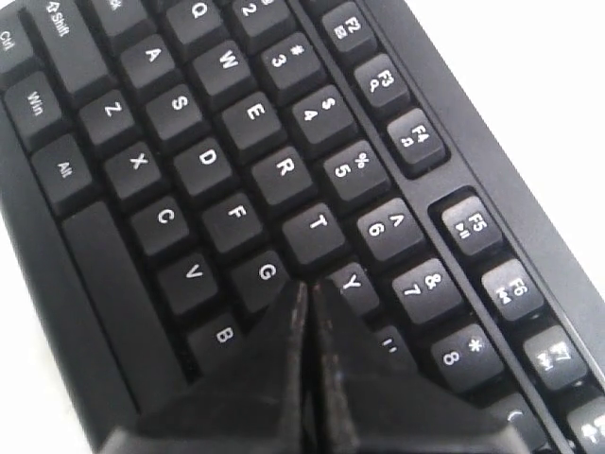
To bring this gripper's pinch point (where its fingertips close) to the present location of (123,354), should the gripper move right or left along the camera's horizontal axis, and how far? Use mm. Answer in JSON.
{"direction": "left", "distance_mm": 52}

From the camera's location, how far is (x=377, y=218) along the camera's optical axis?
127 mm

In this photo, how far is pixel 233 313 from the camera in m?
0.130

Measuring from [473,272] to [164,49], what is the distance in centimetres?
11.1

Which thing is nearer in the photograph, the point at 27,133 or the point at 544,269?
the point at 544,269

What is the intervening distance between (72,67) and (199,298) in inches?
3.25

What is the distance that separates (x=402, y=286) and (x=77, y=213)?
98 millimetres

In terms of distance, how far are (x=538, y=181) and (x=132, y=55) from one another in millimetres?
131

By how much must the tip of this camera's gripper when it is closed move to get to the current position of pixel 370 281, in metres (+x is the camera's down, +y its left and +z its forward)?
(-0.014, -0.017, 0.005)

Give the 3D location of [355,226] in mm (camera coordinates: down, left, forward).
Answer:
(5, -15, 128)

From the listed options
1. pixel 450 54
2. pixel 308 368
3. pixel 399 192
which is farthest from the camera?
pixel 450 54

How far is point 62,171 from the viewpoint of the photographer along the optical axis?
5.62 inches

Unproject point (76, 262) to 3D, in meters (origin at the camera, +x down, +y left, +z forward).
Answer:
(0.017, 0.068, 0.143)

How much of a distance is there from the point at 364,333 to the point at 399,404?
26 millimetres

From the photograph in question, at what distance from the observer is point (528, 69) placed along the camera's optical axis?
0.151m

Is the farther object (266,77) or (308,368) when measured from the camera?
(266,77)

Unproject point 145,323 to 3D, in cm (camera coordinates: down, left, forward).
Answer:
(3.3, 4.4, 13.3)

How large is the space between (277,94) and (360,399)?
95 mm

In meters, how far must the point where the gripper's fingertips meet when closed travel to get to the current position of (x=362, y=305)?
0.017

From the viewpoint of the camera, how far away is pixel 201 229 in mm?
135

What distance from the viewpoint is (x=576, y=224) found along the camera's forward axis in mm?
143

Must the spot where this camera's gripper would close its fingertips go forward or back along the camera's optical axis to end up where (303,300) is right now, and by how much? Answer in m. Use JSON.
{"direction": "back", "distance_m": 0.018}

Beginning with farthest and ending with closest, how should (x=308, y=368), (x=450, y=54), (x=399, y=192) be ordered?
(x=450, y=54) > (x=399, y=192) > (x=308, y=368)

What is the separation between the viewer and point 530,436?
114mm

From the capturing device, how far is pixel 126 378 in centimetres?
13.3

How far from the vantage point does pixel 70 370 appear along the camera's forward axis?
139 millimetres

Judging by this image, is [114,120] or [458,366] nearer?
[458,366]
